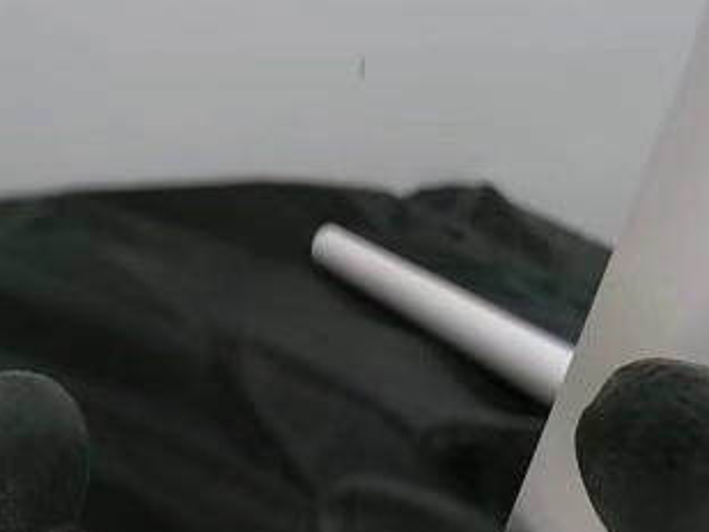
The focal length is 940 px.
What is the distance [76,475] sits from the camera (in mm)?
95

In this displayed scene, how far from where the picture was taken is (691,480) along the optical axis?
84 millimetres

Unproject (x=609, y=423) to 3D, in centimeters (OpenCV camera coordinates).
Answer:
(2.7, 1.7, 10.2)

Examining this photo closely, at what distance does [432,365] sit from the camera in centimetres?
52.5

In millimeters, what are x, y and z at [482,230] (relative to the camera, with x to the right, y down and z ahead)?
(103, -27, 779)

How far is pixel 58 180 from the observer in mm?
560

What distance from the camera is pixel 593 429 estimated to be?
0.105m

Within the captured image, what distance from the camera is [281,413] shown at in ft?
1.429

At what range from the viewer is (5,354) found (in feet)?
1.473

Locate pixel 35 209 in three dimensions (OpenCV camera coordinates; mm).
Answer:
(-193, -34, 556)

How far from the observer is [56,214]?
56.5 cm

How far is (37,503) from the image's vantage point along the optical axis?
83 millimetres
